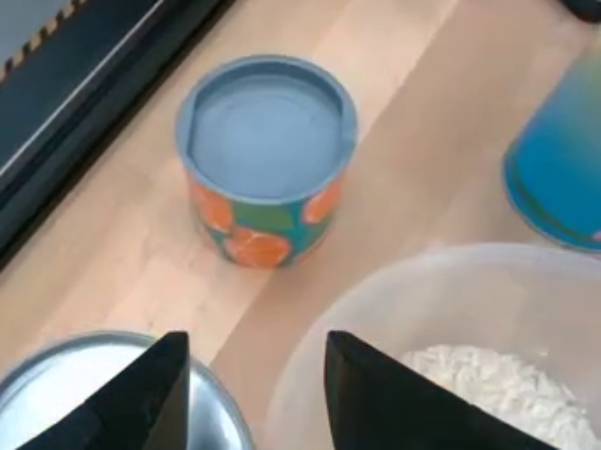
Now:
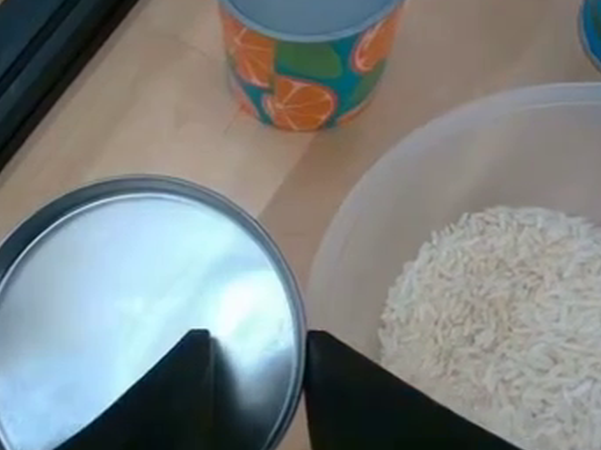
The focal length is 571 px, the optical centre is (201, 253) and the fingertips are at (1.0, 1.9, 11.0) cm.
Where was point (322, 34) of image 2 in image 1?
[275, 198]
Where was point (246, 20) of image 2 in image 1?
[209, 182]
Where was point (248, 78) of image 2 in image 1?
[211, 223]
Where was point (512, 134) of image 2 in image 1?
[444, 283]
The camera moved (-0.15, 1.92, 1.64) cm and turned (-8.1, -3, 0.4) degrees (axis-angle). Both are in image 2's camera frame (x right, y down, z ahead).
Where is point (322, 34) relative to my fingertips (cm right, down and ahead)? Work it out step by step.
Match in image 1: (275, 198)
Lens distortion: small
With the camera's turn undone = (275, 198) rotated by (8.1, 3, -0.4) degrees = (307, 113)
Disparity in y = 113 - 34 = 79 px
Pixels from centre = 113 - 253 = -140 px
Depth = (focal length * move down - pixels from centre * move ahead) / disparity = (571 * 1.92 - (-140) * 1.64) / 79 = (1096.32 - (-229.6)) / 79 = 1325.92 / 79 = 16.8 cm
Right of the camera = (x - centre x) * depth / focal length = (322 - 201) * 16.8 / 571 = 3.6 cm
Down from the camera = (y - centre y) * depth / focal length = (34 - 253) * 16.8 / 571 = -6.4 cm
From the fingertips = (right, down, depth) - fingertips = (3.6, -6.4, 16.8) - (1.0, 1.9, 11.0) = (2.6, -8.3, 5.8) cm
Is that point where the fingertips would close? no
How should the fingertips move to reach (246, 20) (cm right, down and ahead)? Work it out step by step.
Match in image 1: (209, 182)
Lens distortion: small
With the camera's turn undone = (209, 182) rotated by (8.1, 3, -0.4) degrees = (239, 98)
Disparity in y = 98 - 20 = 78 px
Pixels from centre = 98 - 253 = -155 px
Depth = (focal length * move down - pixels from centre * move ahead) / disparity = (571 * 1.92 - (-155) * 1.64) / 78 = (1096.32 - (-254.2)) / 78 = 1350.52 / 78 = 17.3 cm
Right of the camera = (x - centre x) * depth / focal length = (246 - 201) * 17.3 / 571 = 1.4 cm
Down from the camera = (y - centre y) * depth / focal length = (20 - 253) * 17.3 / 571 = -7.1 cm
From the fingertips = (right, down, depth) - fingertips = (1.4, -7.1, 17.3) - (1.0, 1.9, 11.0) = (0.4, -9.0, 6.3) cm
Is that point where the fingertips would close? no
